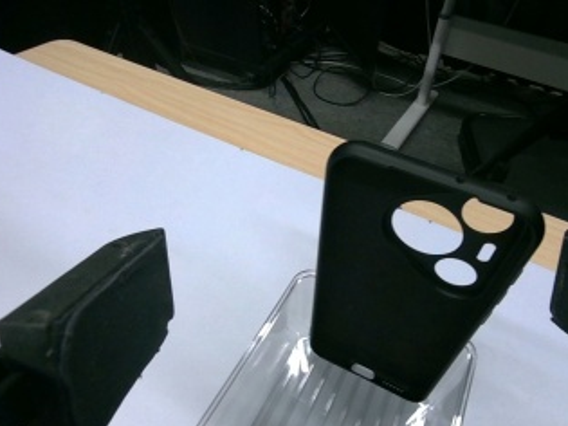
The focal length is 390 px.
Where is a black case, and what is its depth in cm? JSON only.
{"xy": [397, 320], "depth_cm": 19.1}
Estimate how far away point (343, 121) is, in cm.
158.6
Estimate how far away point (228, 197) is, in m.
0.35
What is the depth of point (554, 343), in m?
0.28
